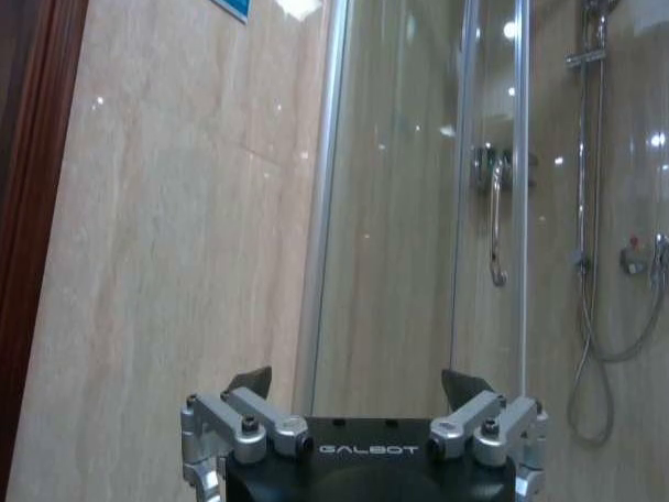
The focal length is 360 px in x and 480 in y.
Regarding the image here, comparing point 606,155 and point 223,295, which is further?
point 606,155

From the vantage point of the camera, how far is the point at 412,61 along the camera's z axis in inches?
30.98

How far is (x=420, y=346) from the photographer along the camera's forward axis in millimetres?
642

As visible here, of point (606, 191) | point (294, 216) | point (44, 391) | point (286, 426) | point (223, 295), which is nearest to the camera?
point (286, 426)

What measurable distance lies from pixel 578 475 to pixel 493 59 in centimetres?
99.3

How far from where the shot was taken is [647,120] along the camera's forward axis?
1.115m

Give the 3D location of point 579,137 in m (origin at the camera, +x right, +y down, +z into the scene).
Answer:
(0.837, -0.292, 1.218)

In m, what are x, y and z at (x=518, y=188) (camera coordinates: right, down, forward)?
(0.304, -0.077, 0.590)

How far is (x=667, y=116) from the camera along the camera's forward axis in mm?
1082

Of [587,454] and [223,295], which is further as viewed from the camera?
[587,454]

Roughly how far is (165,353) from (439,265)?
20.30 inches

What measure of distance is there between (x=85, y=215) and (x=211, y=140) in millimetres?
248

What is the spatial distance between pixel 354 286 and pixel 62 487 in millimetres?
565

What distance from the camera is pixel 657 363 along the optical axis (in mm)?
998

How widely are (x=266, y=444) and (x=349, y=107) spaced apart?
2.742 feet

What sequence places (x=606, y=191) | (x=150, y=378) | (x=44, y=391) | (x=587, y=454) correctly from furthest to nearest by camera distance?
(x=606, y=191) → (x=587, y=454) → (x=150, y=378) → (x=44, y=391)

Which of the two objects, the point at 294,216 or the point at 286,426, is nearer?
the point at 286,426

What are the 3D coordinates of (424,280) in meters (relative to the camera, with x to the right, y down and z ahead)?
(0.166, 0.041, 0.663)

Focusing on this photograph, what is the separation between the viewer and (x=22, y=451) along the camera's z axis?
0.531m

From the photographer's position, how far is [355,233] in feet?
2.677

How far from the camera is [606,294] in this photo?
111.4 cm

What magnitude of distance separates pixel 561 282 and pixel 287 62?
1035 millimetres

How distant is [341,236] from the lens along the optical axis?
848 mm
